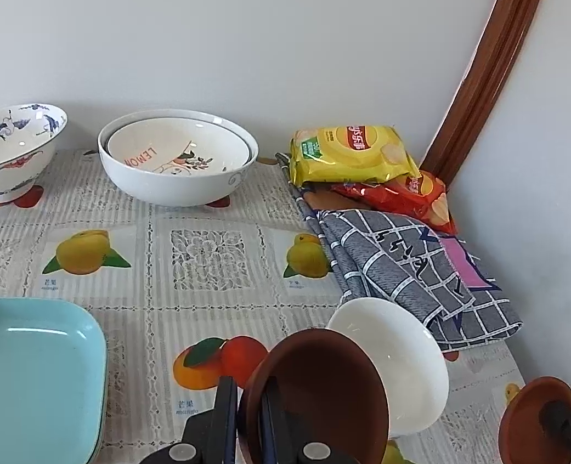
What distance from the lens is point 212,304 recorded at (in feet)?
0.987

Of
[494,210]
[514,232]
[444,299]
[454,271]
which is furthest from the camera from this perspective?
[494,210]

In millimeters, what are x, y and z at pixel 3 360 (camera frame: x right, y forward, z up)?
(-217, 178, -88)

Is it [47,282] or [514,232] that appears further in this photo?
[514,232]

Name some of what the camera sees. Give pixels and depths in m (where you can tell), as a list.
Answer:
- table (208, 248): 0.349 m
- folded checked cloth (410, 270)
- brown bowl (322, 402): 0.122 m
- blue-and-red patterned bowl (1, 153): 0.342 m
- white bowl (405, 358): 0.279 m

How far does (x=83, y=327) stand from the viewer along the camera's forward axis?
0.208 m

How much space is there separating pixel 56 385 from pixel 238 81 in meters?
0.461

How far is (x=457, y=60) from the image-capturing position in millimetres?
545

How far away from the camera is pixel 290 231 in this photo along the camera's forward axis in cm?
41.1

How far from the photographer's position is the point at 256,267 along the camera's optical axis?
0.356 m

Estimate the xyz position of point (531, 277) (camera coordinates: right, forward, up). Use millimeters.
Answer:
(447, 490, -54)

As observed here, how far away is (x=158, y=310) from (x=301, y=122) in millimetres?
406

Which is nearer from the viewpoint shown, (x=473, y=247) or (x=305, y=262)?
(x=305, y=262)

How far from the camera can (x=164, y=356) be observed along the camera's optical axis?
0.245 metres

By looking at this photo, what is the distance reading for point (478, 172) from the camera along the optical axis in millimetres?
608

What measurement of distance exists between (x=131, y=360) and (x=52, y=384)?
6.8cm

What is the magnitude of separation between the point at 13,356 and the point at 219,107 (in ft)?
1.433

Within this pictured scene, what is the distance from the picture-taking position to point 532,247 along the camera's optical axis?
491mm
